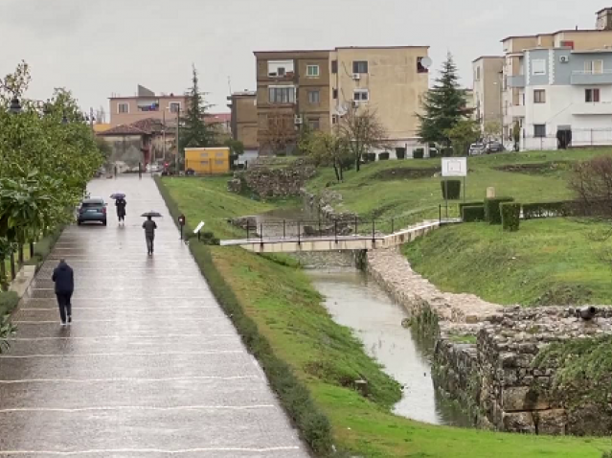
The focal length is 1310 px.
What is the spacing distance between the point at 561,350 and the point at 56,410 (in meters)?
12.1

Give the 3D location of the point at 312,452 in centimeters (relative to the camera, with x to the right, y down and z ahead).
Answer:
(8, 269, 1569)

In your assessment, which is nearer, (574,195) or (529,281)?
(529,281)

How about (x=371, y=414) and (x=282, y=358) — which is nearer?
(x=371, y=414)

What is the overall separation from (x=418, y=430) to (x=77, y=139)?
51.9 metres

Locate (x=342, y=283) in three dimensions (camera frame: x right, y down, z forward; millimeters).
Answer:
(1226, 1824, 44038)

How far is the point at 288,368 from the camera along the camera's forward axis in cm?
2057

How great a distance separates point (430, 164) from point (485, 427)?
56114 millimetres

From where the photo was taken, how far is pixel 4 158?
3250 cm

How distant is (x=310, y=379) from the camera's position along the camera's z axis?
2076 centimetres

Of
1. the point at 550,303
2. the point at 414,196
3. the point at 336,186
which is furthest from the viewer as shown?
the point at 336,186

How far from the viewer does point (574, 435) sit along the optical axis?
65.6 ft

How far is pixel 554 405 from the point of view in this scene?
20987 mm

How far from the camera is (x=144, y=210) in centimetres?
6250

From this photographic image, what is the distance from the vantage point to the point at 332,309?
122ft

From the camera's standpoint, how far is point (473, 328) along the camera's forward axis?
29586 mm

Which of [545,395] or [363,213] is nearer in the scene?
[545,395]

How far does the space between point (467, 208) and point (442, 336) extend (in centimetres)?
2008

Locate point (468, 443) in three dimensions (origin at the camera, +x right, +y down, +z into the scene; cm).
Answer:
(213, 280, 1712)

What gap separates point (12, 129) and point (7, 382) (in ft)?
56.8

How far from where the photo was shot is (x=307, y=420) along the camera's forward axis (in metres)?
16.4

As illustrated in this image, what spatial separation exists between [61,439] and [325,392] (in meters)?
4.75

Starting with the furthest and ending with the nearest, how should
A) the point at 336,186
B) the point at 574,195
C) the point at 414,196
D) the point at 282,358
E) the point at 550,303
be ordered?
1. the point at 336,186
2. the point at 414,196
3. the point at 574,195
4. the point at 550,303
5. the point at 282,358
